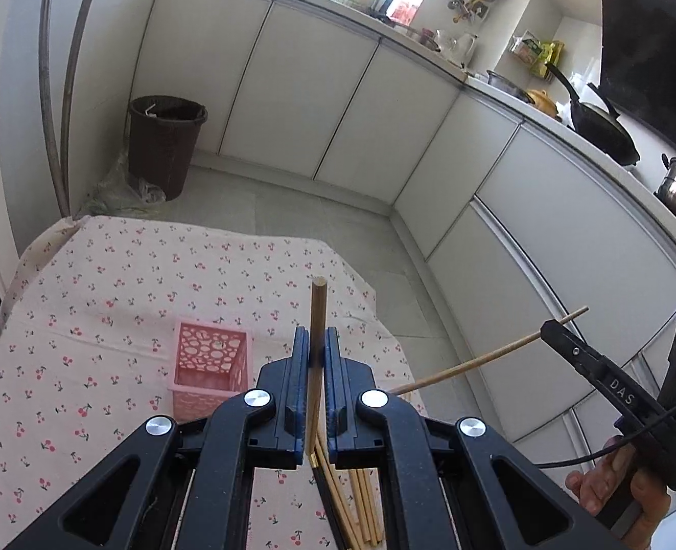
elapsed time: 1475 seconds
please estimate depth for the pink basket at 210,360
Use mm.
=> 329
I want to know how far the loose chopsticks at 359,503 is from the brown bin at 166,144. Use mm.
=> 947
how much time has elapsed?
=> 1475 seconds have elapsed.
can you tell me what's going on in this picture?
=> a black gripper holds a wooden stick over a patterned tablecloth with a small basket and more sticks, while a hand with another tool is on the right and kitchen cabinets are behind.
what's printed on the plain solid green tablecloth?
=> it's not plain green, it's pale with small red prints
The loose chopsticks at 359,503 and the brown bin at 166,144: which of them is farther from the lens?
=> brown bin
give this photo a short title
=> robot gripper sorting sticks in a kitchen
